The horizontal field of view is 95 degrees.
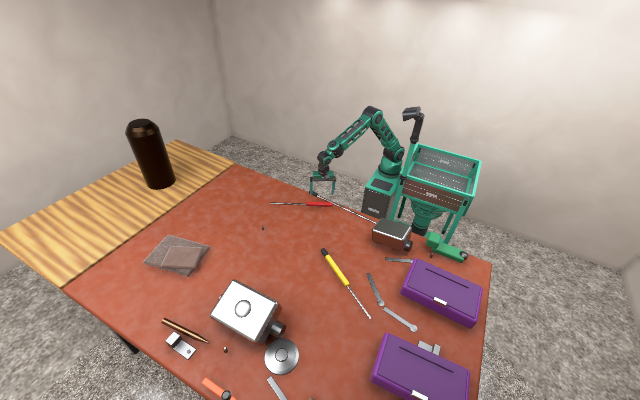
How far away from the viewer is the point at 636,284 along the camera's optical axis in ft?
8.014

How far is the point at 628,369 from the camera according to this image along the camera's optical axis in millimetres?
2043

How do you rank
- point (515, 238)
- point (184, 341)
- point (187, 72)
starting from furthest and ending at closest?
point (187, 72)
point (515, 238)
point (184, 341)

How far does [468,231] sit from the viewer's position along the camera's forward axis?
9.731 feet

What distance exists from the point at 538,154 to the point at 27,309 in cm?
411.1

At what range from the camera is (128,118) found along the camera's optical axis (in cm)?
276.8

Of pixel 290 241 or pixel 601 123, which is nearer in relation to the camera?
pixel 290 241

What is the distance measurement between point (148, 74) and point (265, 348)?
274.4 centimetres

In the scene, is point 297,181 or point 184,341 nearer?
point 184,341

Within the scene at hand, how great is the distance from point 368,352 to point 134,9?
312.7 cm

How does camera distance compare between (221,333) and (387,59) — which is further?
(387,59)

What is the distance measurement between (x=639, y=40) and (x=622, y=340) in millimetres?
2086

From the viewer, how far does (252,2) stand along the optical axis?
9.473 feet

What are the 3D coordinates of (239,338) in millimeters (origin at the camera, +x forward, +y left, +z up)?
(1317, 359, -618)

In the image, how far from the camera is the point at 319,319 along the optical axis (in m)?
1.403

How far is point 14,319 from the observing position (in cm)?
207.2

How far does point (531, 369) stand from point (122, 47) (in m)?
3.998

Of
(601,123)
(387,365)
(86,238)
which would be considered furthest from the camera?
(601,123)

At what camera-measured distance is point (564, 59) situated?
2046 mm

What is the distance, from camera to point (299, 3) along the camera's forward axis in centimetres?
268.1

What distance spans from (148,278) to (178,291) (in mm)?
189

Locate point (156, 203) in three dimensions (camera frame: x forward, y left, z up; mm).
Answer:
(1922, 1064, -23)

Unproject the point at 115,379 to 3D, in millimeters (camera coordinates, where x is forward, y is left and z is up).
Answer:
(1832, 1269, -1114)
